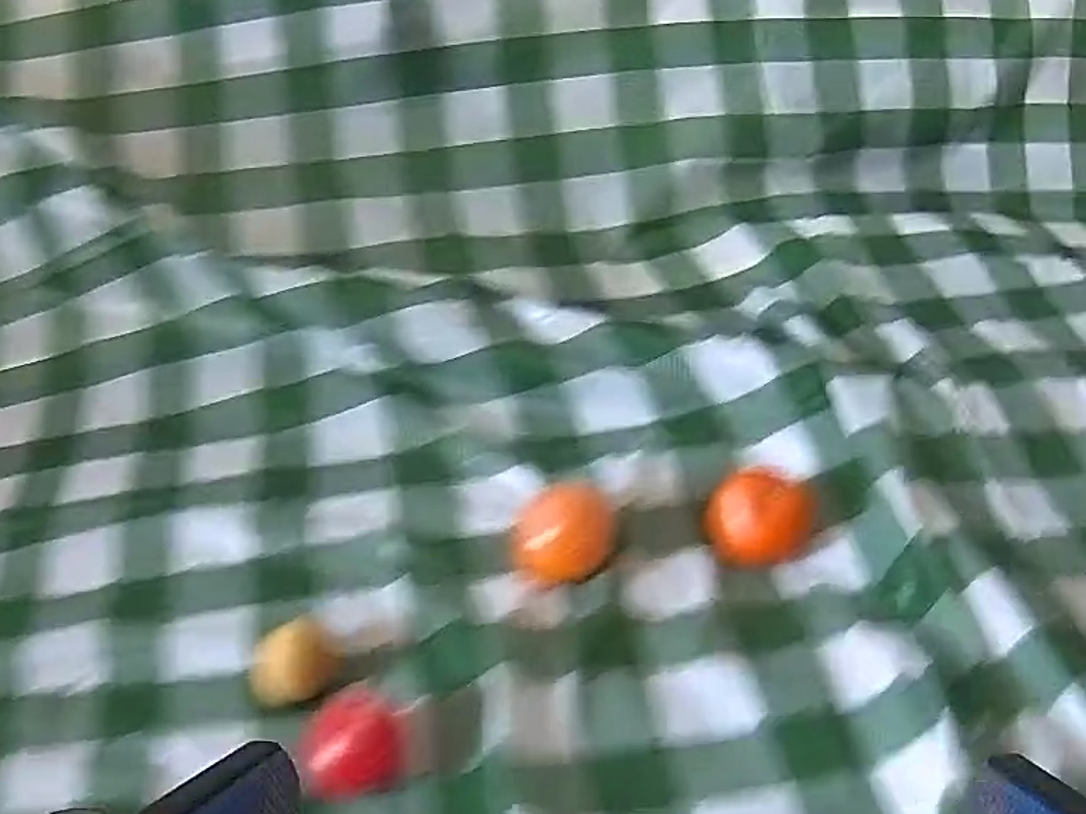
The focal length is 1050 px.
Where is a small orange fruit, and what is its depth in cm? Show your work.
Pixel: (759, 516)
Opposite edges: (704, 516), (815, 516)
Size in the image = 815 − 704 = 111 px
True size ≈ 4.2 cm
Depth = focal length × true size ÷ size in the image = 1050 × 4.2 ÷ 111 = 39.7 cm
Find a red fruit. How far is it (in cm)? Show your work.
Pixel: (354, 737)
Opposite edges: (338, 692), (363, 793)
Size in the image = √((363 − 338)² + (793 − 692)²) = 104 px
True size ≈ 3.2 cm
Depth = focal length × true size ÷ size in the image = 1050 × 3.2 ÷ 104 = 32.3 cm
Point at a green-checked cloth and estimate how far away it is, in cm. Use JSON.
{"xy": [245, 94], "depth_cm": 51.8}
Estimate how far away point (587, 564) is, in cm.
38.3
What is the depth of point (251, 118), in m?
0.52
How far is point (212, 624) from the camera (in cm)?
36.8
